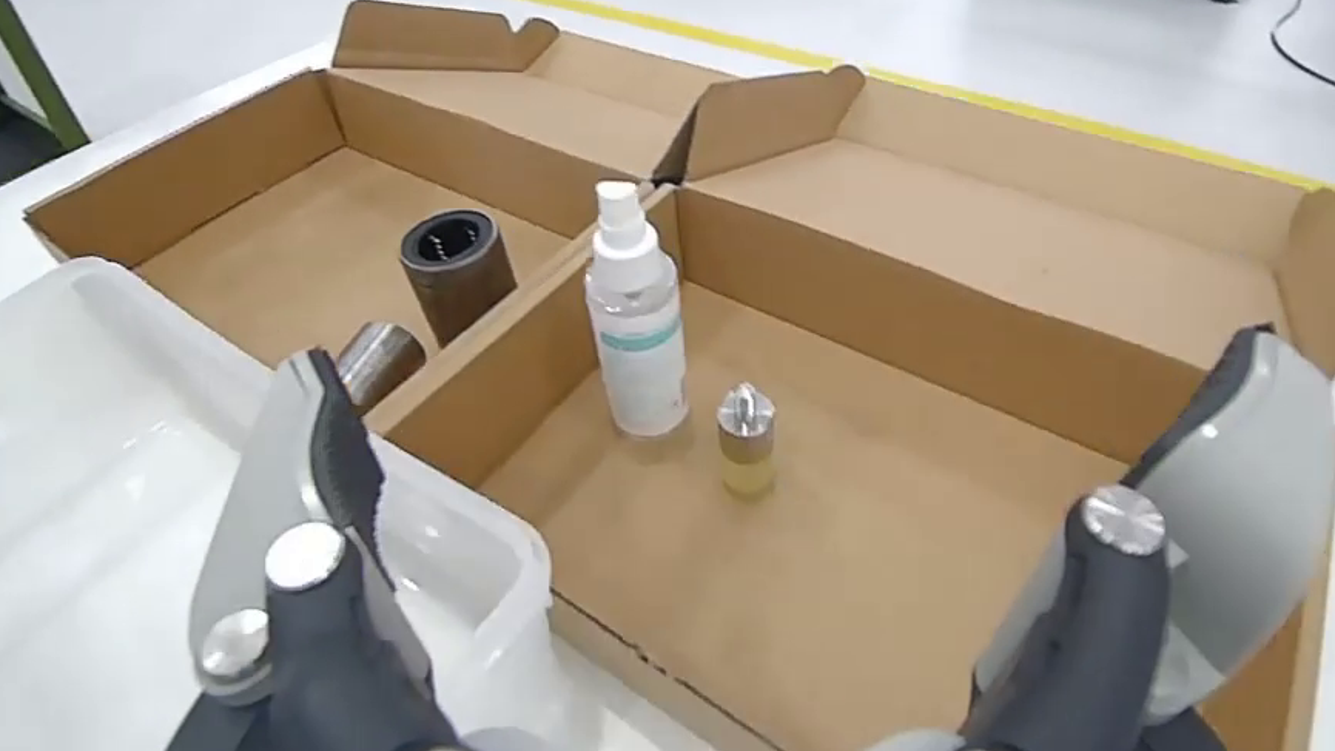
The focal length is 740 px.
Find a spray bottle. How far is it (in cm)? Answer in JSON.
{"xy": [634, 335], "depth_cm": 31.3}
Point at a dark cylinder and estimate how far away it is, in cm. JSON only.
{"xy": [458, 275], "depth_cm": 36.6}
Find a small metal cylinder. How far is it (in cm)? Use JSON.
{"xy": [379, 360], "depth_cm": 35.4}
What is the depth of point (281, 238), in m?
0.491
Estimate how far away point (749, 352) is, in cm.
40.6
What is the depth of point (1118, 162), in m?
0.494
